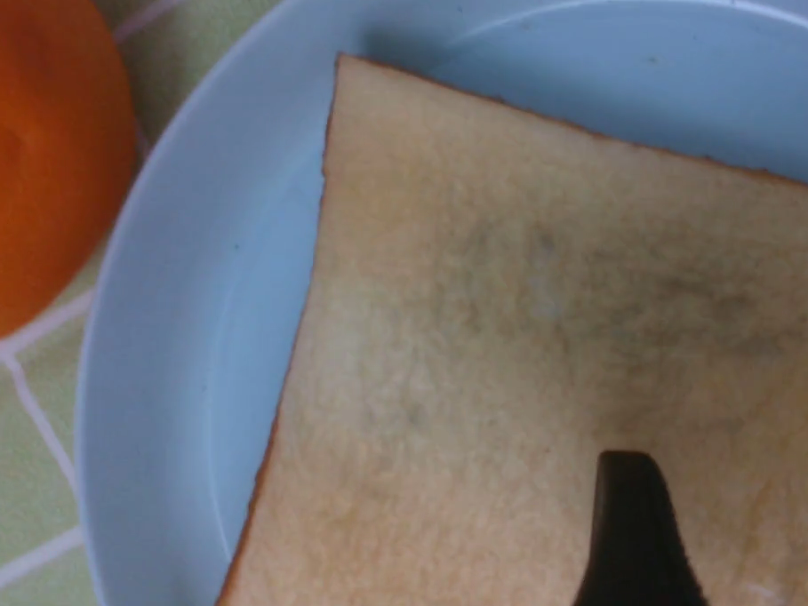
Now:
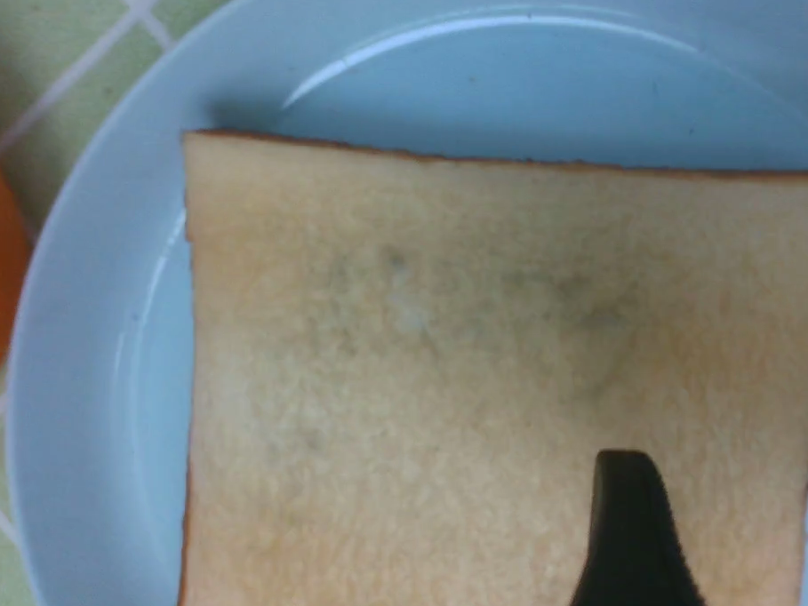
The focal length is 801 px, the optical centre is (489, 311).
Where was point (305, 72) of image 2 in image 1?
[474, 16]
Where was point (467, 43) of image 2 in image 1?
[656, 18]
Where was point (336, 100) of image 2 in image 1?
[499, 54]
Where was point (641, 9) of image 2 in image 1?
out of view
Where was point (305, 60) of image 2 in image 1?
[476, 4]
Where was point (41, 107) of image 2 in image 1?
out of view
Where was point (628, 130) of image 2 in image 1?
out of view
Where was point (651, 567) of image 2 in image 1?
on the gripper
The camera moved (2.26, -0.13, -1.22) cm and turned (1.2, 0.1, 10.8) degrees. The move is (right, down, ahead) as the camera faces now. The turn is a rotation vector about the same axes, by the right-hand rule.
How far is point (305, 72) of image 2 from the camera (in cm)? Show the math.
In image 1: (474, 16)
Lens distortion: small
With the camera's turn undone = (474, 16) rotated by (-1.2, -0.1, -10.8) degrees = (420, 43)
Parallax in x = 420 - 305 = 115 px
Pixels from centre = 420 - 489 = -69 px
Depth = (focal length * move right - pixels from centre * move ahead) / parallax = (801 * 2.26 - (-69) * (-1.22)) / 115 = (1810.26 - 84.18) / 115 = 1726.08 / 115 = 15.0 cm
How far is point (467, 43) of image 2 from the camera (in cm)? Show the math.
In image 1: (656, 18)
Lens distortion: small
With the camera's turn undone = (656, 18) rotated by (-1.2, -0.1, -10.8) degrees = (597, 11)
Parallax in x = 597 - 467 = 130 px
Pixels from centre = 597 - 489 = 108 px
Depth = (focal length * move right - pixels from centre * move ahead) / parallax = (801 * 2.26 - 108 * (-1.22)) / 130 = (1810.26 - (-131.76)) / 130 = 1942.02 / 130 = 14.9 cm
